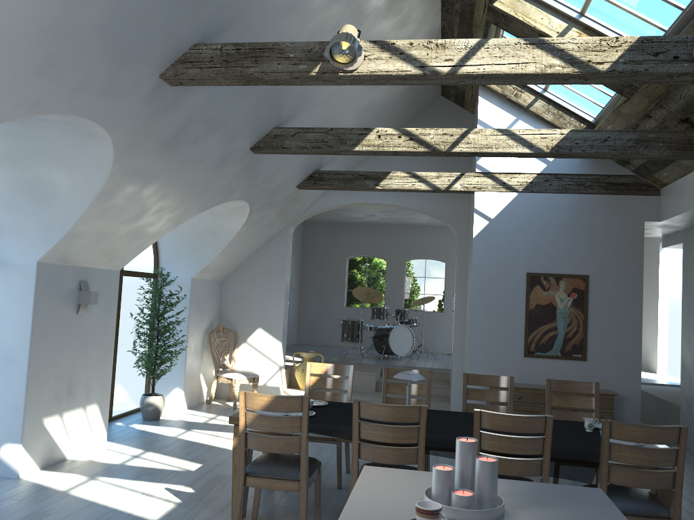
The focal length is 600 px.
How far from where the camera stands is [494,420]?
11.9ft

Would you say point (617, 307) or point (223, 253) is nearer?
point (617, 307)

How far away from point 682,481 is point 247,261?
698 centimetres

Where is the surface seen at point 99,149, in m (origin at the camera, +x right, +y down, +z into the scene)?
(-1.86, -0.83, 4.52)

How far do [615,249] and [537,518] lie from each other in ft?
19.3

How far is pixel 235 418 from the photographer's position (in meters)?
4.36

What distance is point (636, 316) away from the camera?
724cm

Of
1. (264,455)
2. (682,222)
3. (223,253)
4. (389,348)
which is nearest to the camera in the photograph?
(264,455)

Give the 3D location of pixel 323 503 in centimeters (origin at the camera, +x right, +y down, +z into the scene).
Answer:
(-19, 194, 479)

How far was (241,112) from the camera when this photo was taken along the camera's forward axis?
5.35 metres

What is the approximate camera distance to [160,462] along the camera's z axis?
5.70 metres

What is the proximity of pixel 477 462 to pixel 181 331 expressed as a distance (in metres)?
6.01

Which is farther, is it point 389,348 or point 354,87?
point 389,348

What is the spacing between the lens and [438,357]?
41.9 ft

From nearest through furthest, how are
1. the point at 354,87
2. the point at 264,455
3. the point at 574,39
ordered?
the point at 574,39 < the point at 264,455 < the point at 354,87

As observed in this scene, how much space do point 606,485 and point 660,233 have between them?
580cm

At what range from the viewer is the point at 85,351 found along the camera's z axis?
585 cm

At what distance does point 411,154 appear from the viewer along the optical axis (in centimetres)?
593

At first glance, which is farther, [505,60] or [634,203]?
[634,203]

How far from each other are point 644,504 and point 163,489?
357cm

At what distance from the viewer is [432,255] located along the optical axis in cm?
1407

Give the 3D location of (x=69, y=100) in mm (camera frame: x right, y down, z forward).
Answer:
(-1732, -996, 3751)

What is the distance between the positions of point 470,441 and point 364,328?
34.3ft
